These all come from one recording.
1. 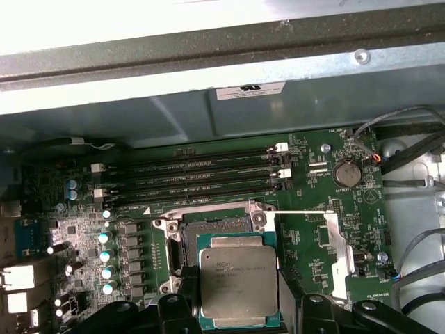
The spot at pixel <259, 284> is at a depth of 15.1 cm.
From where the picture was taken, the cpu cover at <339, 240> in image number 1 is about 17.7 cm away.
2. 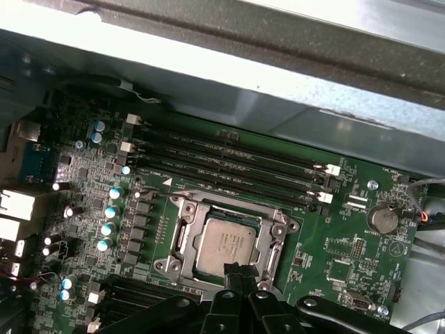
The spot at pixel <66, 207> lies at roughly 20.8 cm from the camera.
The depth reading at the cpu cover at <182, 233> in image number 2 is 21.0 cm.
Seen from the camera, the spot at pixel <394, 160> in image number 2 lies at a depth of 17.8 cm.
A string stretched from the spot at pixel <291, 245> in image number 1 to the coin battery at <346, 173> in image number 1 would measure 7.4 cm.
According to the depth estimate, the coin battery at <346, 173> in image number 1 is 22.4 cm from the camera.
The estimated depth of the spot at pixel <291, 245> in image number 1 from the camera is 22.7 cm.
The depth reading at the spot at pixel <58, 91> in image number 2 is 20.9 cm.
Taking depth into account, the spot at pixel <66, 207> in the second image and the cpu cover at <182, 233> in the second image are 9.1 cm apart.
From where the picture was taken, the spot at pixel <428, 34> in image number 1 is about 8.4 cm away.
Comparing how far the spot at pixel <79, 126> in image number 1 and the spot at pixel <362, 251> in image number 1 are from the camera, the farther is the spot at pixel <362, 251> in image number 1.
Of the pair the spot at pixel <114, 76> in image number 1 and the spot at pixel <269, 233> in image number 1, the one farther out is the spot at pixel <269, 233> in image number 1.
